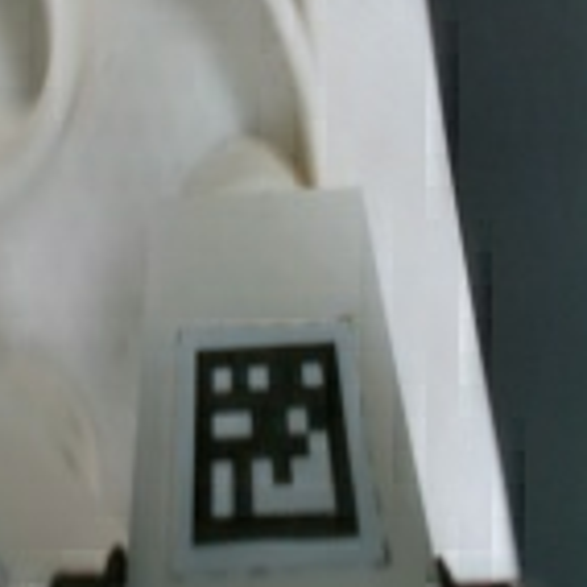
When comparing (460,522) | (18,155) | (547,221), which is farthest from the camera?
(547,221)

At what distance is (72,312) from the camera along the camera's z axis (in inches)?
5.65

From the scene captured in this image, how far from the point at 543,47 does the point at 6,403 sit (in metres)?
0.125

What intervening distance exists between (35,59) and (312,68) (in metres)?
0.059

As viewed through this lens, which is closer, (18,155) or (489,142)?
(18,155)

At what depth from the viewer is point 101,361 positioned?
146 millimetres

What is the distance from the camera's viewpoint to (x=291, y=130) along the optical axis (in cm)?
12.9

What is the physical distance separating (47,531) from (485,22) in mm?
112

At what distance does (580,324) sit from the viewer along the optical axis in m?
0.168

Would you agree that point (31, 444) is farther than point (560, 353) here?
No

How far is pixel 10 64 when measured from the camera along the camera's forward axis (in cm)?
13.2

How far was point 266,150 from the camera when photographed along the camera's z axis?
0.135 m

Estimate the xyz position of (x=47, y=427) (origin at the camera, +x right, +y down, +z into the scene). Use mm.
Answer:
(-52, 16, 136)

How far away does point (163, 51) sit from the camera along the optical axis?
13.6 cm

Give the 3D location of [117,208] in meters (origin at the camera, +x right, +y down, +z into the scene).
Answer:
(-0.039, -0.011, 0.141)

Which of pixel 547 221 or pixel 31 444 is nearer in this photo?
pixel 31 444

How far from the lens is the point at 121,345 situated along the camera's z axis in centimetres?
14.6

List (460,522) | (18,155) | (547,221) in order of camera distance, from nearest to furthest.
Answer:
(18,155) → (460,522) → (547,221)

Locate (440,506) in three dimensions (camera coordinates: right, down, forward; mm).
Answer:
(30, 25, 141)

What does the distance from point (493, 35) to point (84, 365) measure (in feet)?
0.336

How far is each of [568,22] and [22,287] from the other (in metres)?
0.128

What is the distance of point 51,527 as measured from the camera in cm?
12.0
